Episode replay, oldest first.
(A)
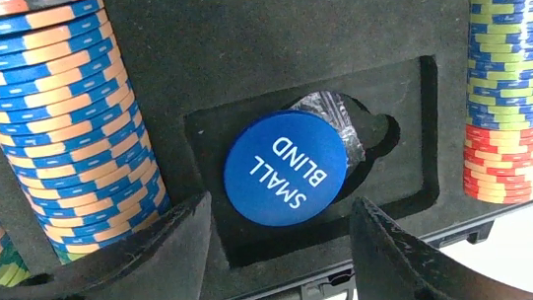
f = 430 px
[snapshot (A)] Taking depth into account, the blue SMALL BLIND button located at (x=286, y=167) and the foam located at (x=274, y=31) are 5.2 cm apart.
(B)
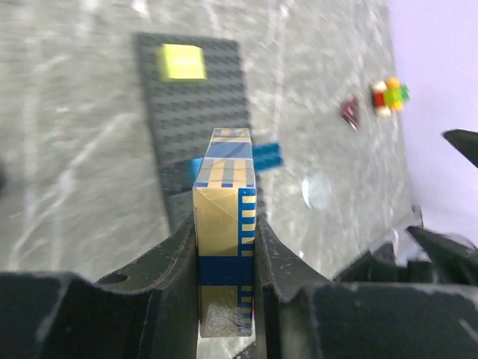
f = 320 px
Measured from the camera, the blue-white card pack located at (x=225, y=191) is 10.9 cm away.
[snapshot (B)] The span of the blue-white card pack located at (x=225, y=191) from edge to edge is 2.1 cm.
